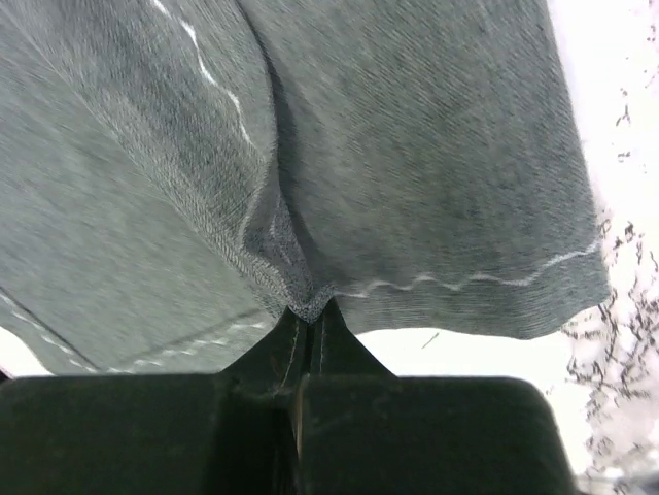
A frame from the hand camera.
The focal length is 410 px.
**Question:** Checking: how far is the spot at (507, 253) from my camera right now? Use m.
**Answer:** 0.143 metres

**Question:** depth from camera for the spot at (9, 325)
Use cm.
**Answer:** 22.1 centimetres

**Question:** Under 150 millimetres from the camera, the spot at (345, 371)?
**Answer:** Yes

